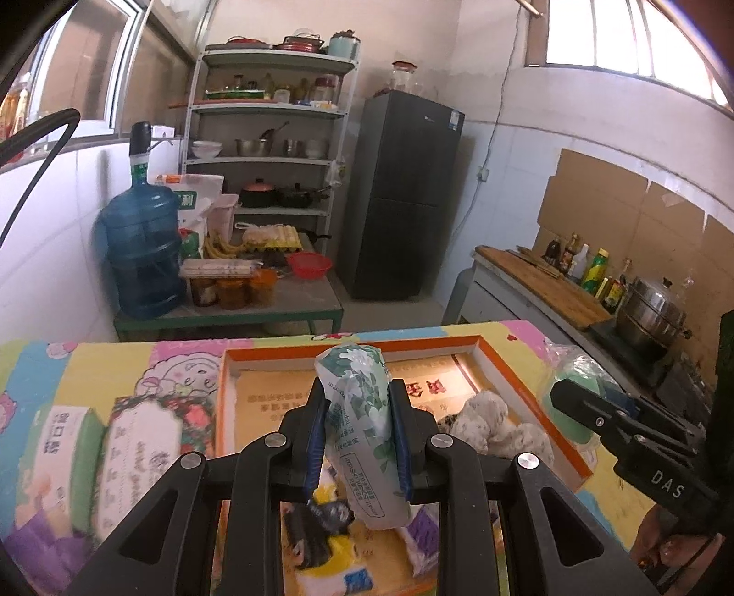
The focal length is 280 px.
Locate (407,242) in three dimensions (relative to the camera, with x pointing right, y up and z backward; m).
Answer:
(0.317, 0.497, -1.923)

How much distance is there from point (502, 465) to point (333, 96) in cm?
221.3

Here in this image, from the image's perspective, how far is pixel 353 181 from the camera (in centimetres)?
191.5

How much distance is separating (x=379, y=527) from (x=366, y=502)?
0.054 feet

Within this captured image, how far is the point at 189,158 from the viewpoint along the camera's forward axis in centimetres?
130.7

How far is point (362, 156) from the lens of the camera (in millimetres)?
1750

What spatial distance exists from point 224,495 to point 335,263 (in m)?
2.346

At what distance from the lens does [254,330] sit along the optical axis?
1.423 meters

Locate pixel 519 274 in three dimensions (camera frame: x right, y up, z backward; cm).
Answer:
(58.7, 14.5, -92.9)

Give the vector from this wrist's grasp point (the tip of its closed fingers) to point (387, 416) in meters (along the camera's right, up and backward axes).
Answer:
(0.010, -0.003, 0.033)

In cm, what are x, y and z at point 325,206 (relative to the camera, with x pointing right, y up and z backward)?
(-23.6, 71.2, -176.9)

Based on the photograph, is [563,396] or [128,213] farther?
[128,213]

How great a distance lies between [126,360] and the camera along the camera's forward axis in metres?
0.234

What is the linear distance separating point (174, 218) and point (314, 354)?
737 mm

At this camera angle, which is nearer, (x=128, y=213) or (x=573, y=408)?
(x=573, y=408)

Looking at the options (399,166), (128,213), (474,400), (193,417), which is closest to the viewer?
(193,417)

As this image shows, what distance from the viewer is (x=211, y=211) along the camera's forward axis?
1054 mm

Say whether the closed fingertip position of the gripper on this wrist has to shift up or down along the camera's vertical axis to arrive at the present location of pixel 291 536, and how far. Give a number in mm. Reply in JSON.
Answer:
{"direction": "down", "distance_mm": 94}

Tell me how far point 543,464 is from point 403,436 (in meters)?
0.045

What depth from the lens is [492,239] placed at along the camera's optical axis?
1.670m

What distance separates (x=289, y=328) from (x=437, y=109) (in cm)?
161.4

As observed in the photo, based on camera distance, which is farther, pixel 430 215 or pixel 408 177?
pixel 430 215

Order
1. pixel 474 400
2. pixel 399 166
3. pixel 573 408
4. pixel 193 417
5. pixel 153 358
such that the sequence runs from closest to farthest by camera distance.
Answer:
pixel 573 408
pixel 193 417
pixel 474 400
pixel 153 358
pixel 399 166

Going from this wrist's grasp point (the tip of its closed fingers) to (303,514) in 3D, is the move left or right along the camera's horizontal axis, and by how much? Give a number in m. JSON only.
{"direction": "left", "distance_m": 0.034}

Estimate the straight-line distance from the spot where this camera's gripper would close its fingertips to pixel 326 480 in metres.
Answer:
0.083

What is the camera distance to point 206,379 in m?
0.245

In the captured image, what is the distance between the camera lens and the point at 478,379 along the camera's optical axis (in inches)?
12.30
